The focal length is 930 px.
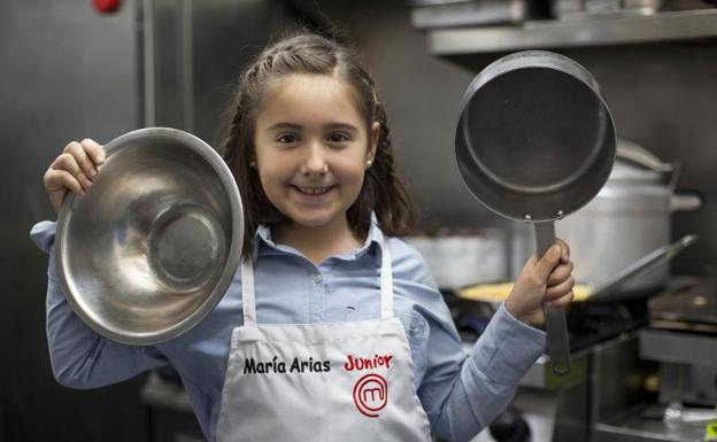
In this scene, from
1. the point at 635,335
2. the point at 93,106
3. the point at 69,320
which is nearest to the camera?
the point at 69,320

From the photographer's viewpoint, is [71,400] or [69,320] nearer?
[69,320]

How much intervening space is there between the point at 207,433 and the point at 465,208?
46.9 inches

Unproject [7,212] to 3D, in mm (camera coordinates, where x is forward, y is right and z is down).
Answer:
(2082, -783, -18)

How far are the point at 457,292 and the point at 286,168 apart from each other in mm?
756

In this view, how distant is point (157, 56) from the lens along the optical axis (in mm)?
1954

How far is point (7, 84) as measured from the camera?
6.81 feet

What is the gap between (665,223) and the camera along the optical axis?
178cm

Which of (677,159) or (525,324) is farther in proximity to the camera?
(677,159)

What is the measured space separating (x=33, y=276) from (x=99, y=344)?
1067 millimetres

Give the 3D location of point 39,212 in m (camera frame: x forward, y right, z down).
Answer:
(2.06, -0.70, -0.02)

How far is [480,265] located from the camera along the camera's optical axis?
6.32 feet

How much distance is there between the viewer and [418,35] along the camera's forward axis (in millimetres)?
2246

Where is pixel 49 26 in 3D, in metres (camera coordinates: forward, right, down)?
(2.03, -0.67, -0.42)

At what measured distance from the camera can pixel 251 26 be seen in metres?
2.08

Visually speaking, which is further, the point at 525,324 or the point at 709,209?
the point at 709,209

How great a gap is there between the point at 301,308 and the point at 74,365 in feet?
0.87

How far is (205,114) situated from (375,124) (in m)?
0.93

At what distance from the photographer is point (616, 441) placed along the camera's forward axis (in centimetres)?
152

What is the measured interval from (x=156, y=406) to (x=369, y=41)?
1019 mm

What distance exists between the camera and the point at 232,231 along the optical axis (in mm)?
975

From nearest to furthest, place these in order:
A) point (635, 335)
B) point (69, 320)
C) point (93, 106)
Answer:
1. point (69, 320)
2. point (635, 335)
3. point (93, 106)

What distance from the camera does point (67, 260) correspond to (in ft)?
3.34
